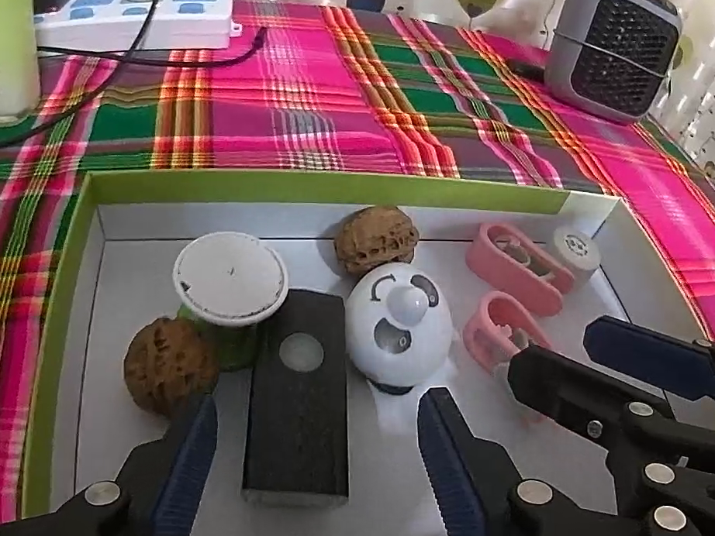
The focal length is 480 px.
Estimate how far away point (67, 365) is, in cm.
12.5
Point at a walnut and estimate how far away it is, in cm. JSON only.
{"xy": [171, 376], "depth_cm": 12.3}
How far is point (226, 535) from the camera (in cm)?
11.8
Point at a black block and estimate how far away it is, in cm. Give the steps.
Position in the image: (298, 396)
Edges: (249, 397), (347, 397)
Size in the image = 347 - 249 = 98 px
Actual size: about 2.7 cm
Depth = focal length * actual size / size in the image = 480 * 2.7 / 98 = 13.2 cm
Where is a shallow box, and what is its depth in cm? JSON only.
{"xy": [61, 295], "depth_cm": 12.4}
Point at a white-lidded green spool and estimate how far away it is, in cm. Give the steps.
Position in the image: (229, 287)
Edges: (173, 269), (267, 317)
Size in the image = sqrt((267 - 173)^2 + (317 - 269)^2) = 106 px
Actual size: about 3.0 cm
Depth = focal length * actual size / size in the image = 480 * 3.0 / 106 = 13.6 cm
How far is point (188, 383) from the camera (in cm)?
12.5
